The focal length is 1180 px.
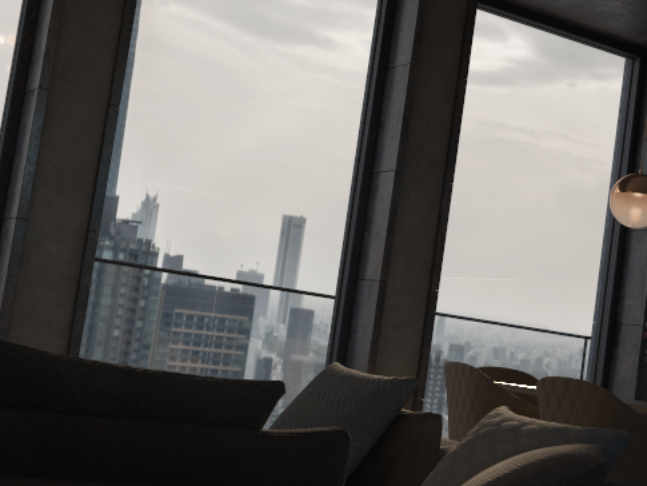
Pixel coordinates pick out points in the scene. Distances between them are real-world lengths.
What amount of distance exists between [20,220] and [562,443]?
10.9ft

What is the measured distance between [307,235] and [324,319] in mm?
473

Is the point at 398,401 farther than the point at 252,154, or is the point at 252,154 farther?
the point at 252,154

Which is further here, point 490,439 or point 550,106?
point 550,106

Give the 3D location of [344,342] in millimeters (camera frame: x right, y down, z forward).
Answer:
(121, 547, 6499)

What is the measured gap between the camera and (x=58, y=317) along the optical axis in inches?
219

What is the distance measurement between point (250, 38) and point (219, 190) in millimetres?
828

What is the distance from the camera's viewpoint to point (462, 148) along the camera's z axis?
22.7 ft

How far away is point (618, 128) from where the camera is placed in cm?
747

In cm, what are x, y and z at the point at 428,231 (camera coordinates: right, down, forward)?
(58, -6, 649)

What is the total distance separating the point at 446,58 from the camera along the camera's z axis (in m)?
6.55

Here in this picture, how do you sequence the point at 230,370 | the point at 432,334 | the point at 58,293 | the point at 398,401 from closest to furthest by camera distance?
the point at 398,401 → the point at 58,293 → the point at 230,370 → the point at 432,334

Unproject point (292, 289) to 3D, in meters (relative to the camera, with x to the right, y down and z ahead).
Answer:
(-0.16, 0.25, 6.40)

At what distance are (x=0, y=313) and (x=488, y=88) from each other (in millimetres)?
3153

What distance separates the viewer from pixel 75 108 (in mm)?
5601

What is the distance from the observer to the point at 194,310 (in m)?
6.15

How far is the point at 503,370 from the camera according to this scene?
5680 millimetres

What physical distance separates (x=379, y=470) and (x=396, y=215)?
313cm

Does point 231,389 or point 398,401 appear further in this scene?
point 398,401

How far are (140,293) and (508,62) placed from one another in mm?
2659

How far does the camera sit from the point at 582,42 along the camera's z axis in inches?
289

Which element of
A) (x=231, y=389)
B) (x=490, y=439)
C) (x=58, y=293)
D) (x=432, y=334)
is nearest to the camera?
(x=231, y=389)

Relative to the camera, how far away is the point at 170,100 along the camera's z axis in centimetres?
610
